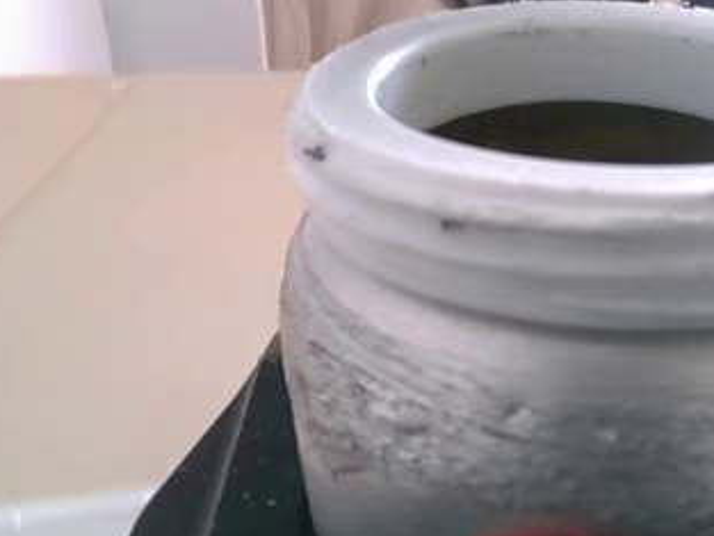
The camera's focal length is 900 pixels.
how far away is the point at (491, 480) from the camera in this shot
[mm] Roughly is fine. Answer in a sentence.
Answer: Seen from the camera, the point at (491, 480) lies at a depth of 54 millimeters.
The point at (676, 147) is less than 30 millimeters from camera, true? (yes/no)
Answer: no
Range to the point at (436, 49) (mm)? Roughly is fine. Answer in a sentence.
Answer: From where the picture was taken, the point at (436, 49) is about 66 millimeters away.
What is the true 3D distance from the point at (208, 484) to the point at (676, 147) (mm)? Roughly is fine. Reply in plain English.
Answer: Straight-line distance, the point at (208, 484) to the point at (676, 147): 44 millimeters.
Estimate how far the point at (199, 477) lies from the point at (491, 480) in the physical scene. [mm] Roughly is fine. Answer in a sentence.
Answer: Between the point at (491, 480) and the point at (199, 477), the distance is 26 millimeters.
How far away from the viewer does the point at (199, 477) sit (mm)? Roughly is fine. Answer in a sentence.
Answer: From where the picture was taken, the point at (199, 477) is about 70 millimeters away.
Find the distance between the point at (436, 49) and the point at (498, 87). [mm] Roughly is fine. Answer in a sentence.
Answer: The real-world distance between the point at (436, 49) and the point at (498, 87) is approximately 6 millimeters.
